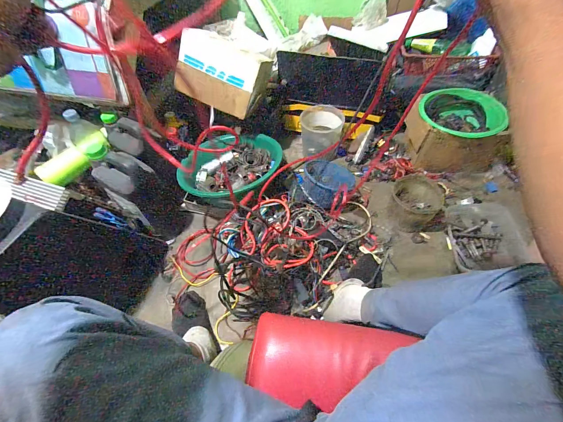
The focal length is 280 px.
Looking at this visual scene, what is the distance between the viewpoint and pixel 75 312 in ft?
1.07

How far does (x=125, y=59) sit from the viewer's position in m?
0.80

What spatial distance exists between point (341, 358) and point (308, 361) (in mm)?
63

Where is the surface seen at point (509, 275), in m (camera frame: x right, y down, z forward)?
(0.373, 0.105, 0.451)

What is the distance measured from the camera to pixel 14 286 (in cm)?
51.8

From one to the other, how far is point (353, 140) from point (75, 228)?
949 millimetres

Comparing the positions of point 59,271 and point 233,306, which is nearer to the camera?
point 59,271

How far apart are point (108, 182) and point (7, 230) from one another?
29.3 cm

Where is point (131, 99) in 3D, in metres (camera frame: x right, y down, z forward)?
(-0.444, -0.329, 0.814)

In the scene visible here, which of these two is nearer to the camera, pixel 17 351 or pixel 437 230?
pixel 17 351

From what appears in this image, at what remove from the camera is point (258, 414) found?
39.9 cm

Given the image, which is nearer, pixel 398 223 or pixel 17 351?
pixel 17 351

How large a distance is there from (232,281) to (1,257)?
48.8cm

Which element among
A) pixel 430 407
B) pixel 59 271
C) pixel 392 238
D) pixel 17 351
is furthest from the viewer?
pixel 392 238

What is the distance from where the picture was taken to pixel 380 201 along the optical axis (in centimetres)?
95.6

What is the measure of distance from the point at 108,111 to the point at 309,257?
2.410ft

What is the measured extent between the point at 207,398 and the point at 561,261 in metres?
0.44

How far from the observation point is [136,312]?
2.625 feet

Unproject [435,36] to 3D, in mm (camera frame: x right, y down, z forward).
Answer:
(511, -578, 913)

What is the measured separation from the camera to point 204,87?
2.959ft

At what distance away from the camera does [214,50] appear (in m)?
0.85

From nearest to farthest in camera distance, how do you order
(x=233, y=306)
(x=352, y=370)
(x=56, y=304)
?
1. (x=56, y=304)
2. (x=352, y=370)
3. (x=233, y=306)

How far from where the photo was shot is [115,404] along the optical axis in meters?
0.32
